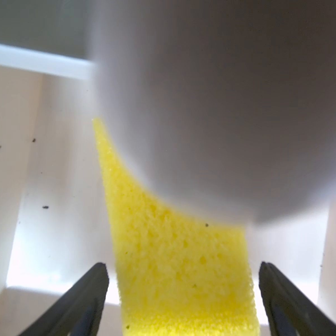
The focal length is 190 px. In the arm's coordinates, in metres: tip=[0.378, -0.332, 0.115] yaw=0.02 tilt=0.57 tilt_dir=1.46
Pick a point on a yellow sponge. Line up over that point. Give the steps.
Yellow sponge: at (168, 247)
Going straight down, the gripper lands at: (186, 271)
Error right in the image ≈ -0.009 m
Error up in the image ≈ 0.013 m
Image right, in the arm's axes = (cos(yaw), sin(yaw)) = (cos(0.02), sin(0.02)) = (1.000, 0.020)
Image up, in the arm's axes = (-sin(yaw), cos(yaw)) = (-0.020, 1.000)
Move = error right × image right + error up × image up = -0.009 × (1.000, 0.020) + 0.013 × (-0.020, 1.000) = (-0.009, 0.013) m
Target = tip + move = (0.378, -0.332) + (-0.009, 0.013) = (0.369, -0.319) m
Length of the move = √((-0.009)² + 0.013²) = 0.016 m
Lined up before moving (within 0.02 m)? 0.016 < 0.02, so yes
